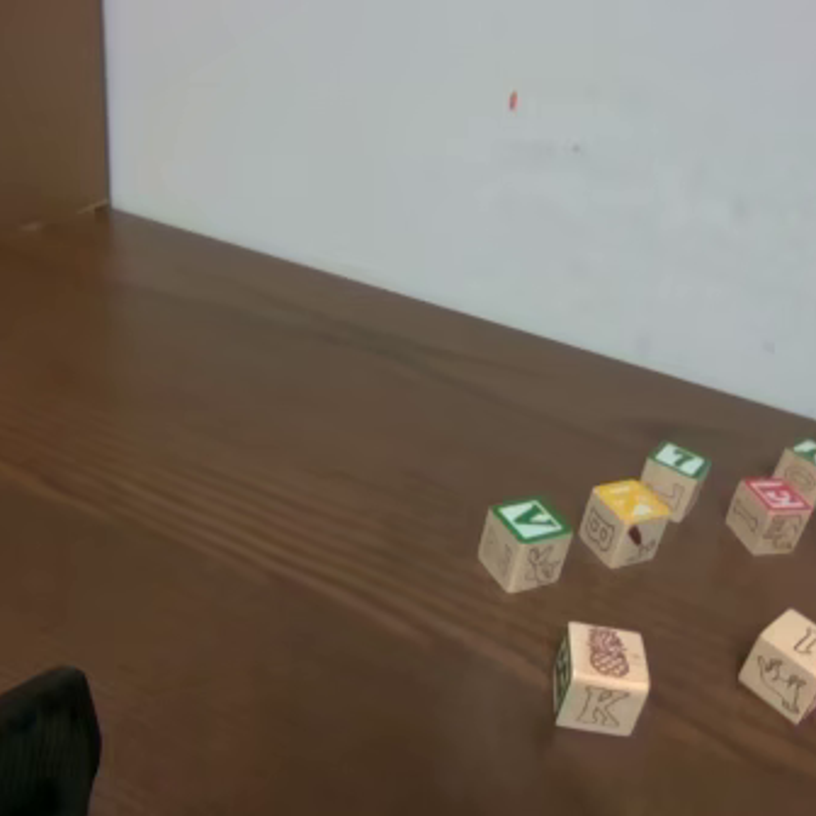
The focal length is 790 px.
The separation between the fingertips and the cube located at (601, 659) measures 21.6 cm.
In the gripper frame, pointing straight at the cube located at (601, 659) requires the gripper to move down.
